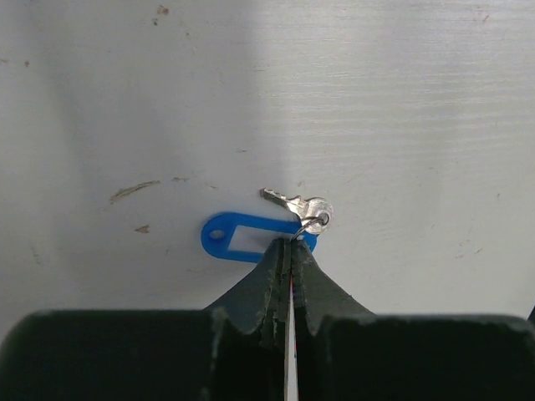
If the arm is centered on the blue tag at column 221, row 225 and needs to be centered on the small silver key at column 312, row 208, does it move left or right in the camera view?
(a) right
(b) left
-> (a) right
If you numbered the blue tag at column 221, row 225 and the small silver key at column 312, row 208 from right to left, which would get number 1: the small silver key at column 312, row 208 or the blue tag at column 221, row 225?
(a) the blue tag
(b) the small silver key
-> (b) the small silver key
